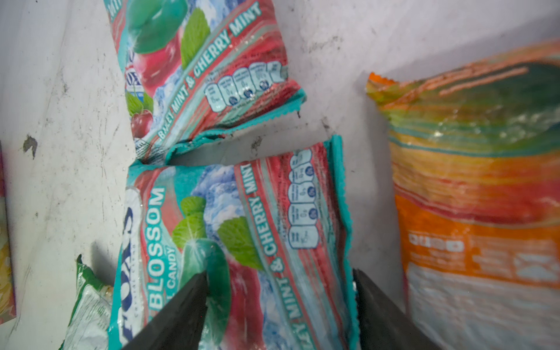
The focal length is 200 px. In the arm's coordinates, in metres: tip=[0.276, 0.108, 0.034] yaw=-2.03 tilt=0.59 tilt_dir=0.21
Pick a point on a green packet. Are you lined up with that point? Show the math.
Green packet: pixel (86, 332)
Going straight down, the gripper lands at: (277, 282)
Gap right in the image ≈ -0.150 m
Gap up in the image ≈ -0.064 m
Image right, in the arm's axes = (cos(yaw), sin(yaw)) = (cos(-2.03), sin(-2.03)) = (-0.443, -0.896)
Image up, in the arm's axes = (-sin(yaw), cos(yaw)) = (0.896, -0.443)
Move = gap right × image right + gap up × image up = -0.150 × (-0.443, -0.896) + (-0.064) × (0.896, -0.443) = (0.009, 0.163) m
Goal = tip + move = (0.276, 0.108) + (0.009, 0.163) = (0.285, 0.271) m
Length of the move = √(0.009² + 0.163²) = 0.163 m
Lined up (within 0.02 m)? 0.163 ≥ 0.02, so no
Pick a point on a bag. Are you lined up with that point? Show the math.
Bag: pixel (251, 221)
Going straight down, the gripper lands at: (277, 282)
Gap right in the image ≈ -0.008 m
Gap up in the image ≈ 0.030 m
Image right, in the arm's axes = (cos(yaw), sin(yaw)) = (cos(-2.03), sin(-2.03)) = (-0.443, -0.896)
Image up, in the arm's axes = (-sin(yaw), cos(yaw)) = (0.896, -0.443)
Move = gap right × image right + gap up × image up = -0.008 × (-0.443, -0.896) + 0.030 × (0.896, -0.443) = (0.030, -0.006) m
Goal = tip + move = (0.276, 0.108) + (0.030, -0.006) = (0.306, 0.102) m
Length of the move = √(0.030² + (-0.006)²) = 0.031 m
Lined up (within 0.02 m)? 0.031 ≥ 0.02, so no
